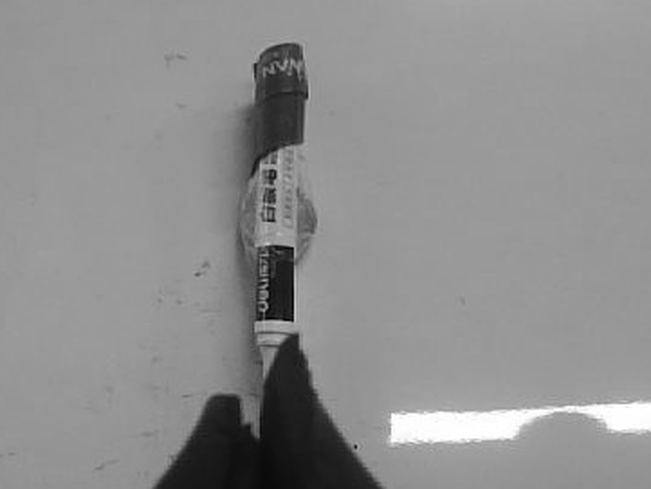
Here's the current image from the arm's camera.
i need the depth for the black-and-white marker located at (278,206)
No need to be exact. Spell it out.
Thirty-three centimetres

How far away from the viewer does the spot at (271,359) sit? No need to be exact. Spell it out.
Thirty-two centimetres

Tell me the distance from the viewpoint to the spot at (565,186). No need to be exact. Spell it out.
Thirty-six centimetres

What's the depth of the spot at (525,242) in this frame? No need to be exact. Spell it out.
Thirty-five centimetres

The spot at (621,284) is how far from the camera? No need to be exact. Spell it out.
Thirty-five centimetres

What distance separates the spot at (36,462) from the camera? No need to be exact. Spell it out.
Thirty-three centimetres

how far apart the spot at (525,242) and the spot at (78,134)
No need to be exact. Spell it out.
Nineteen centimetres

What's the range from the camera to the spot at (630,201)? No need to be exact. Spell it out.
Thirty-five centimetres

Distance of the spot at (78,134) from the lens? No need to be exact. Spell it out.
Thirty-six centimetres

